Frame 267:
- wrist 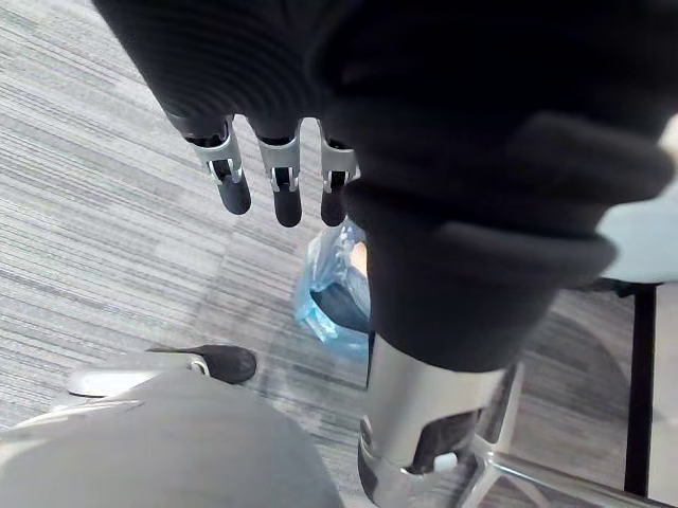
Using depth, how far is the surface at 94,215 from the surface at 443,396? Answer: 63.7 centimeters
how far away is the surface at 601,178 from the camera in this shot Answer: 4.8 centimeters
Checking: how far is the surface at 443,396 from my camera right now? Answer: 9.1 centimeters
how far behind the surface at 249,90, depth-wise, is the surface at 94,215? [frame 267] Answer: 46.5 centimeters
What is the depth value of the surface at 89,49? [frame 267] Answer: 57.7 centimeters
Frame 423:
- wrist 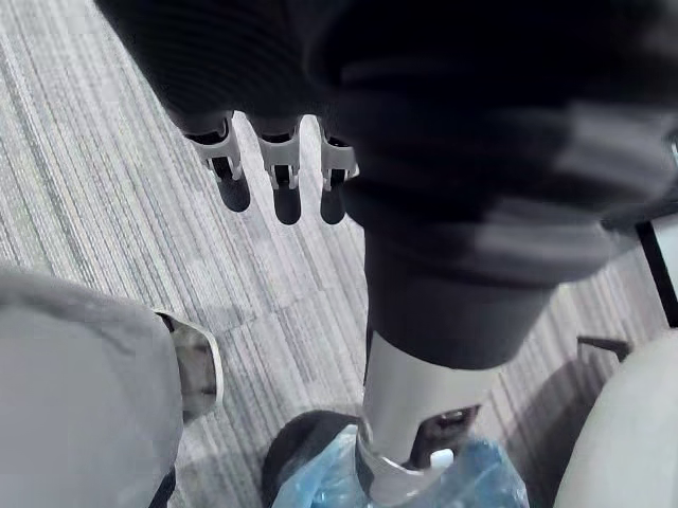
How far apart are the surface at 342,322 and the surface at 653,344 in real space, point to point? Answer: 68.0 centimeters
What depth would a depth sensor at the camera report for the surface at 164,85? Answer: 6.6 centimeters
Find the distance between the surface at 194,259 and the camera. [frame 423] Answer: 42.4 centimeters
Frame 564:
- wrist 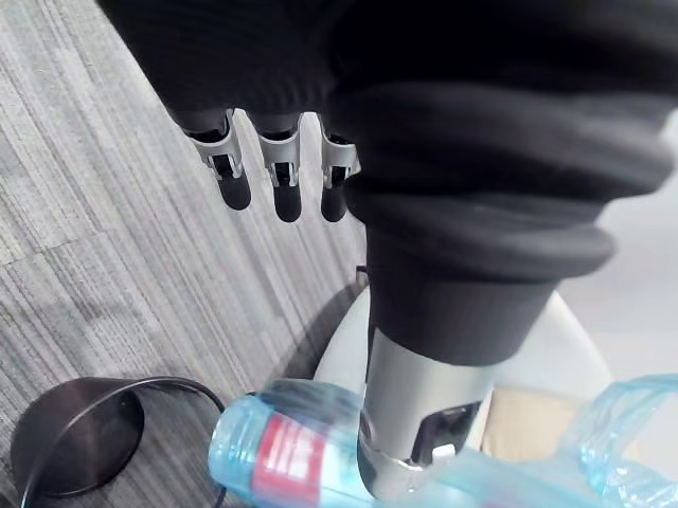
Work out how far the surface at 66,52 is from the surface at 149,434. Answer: 63.7 centimeters
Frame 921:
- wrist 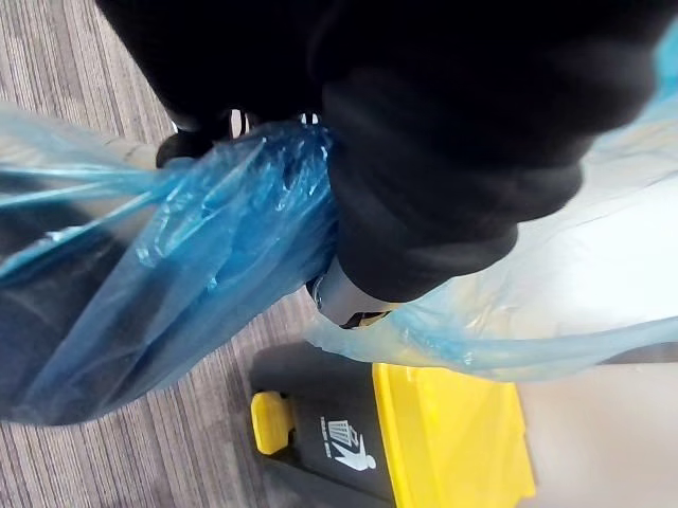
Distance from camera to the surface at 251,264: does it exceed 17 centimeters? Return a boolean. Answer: false
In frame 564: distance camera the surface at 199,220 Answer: 65.5 centimeters
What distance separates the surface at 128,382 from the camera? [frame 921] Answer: 9.5 centimeters
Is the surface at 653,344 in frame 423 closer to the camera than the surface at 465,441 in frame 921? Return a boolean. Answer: false
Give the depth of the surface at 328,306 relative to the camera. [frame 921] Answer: 12.3 centimeters
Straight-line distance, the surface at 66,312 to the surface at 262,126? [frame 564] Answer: 54.7 centimeters
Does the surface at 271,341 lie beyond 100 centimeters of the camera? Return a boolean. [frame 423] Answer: false
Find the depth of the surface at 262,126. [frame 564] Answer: 10.3 centimeters
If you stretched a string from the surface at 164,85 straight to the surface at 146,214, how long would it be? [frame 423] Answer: 40.5 centimeters
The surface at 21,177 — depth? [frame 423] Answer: 35.3 centimeters
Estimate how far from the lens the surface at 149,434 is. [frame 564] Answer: 54.2 centimeters
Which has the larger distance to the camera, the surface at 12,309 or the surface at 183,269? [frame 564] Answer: the surface at 183,269
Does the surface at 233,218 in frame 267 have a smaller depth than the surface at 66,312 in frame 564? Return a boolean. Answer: false
